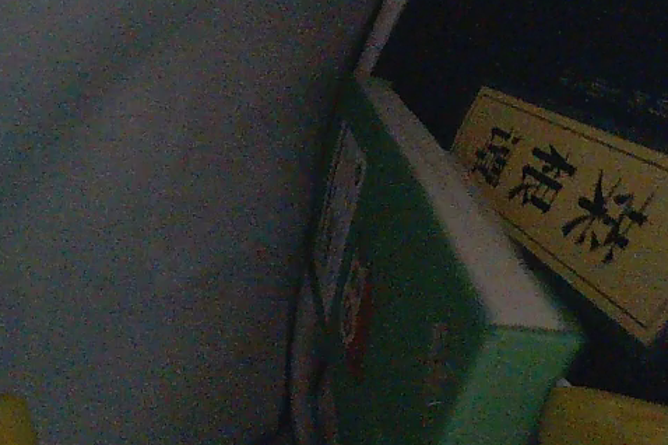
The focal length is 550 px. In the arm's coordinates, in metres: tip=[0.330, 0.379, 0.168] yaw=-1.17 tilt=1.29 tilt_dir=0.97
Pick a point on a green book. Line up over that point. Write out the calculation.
Green book: pixel (417, 335)
Going straight down, the gripper lands at: (414, 423)
Error right in the image ≈ 0.004 m
Error up in the image ≈ 0.017 m
Image right, in the arm's axes = (cos(yaw), sin(yaw)) = (cos(-1.17), sin(-1.17)) = (0.390, -0.921)
Image up, in the arm's axes = (-sin(yaw), cos(yaw)) = (0.921, 0.390)
Move = error right × image right + error up × image up = 0.004 × (0.390, -0.921) + 0.017 × (0.921, 0.390) = (0.017, 0.003) m
New position = tip + move = (0.330, 0.379) + (0.017, 0.003) = (0.347, 0.382) m
Distance to move = √(0.017² + 0.003²) = 0.017 m
Lined up before moving (within 0.02 m)? 0.017 < 0.02, so yes
